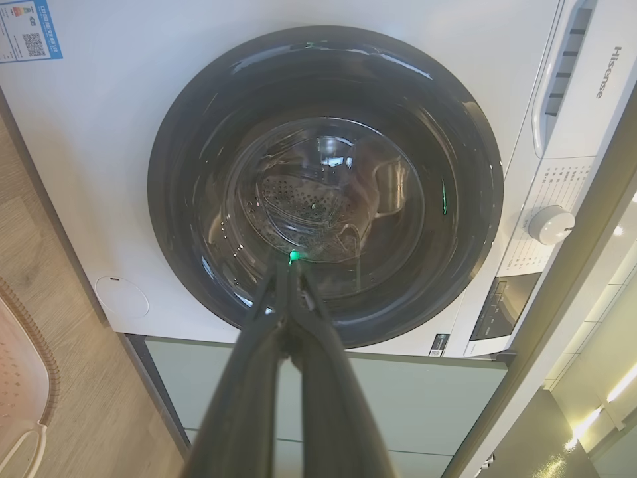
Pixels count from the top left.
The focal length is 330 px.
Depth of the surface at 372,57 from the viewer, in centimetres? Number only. 32.8
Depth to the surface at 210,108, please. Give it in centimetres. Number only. 36.8
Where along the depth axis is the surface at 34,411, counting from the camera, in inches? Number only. 14.4
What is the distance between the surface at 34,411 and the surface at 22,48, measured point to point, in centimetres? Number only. 45.6
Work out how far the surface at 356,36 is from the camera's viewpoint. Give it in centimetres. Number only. 32.0
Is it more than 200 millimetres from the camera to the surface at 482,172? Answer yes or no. yes
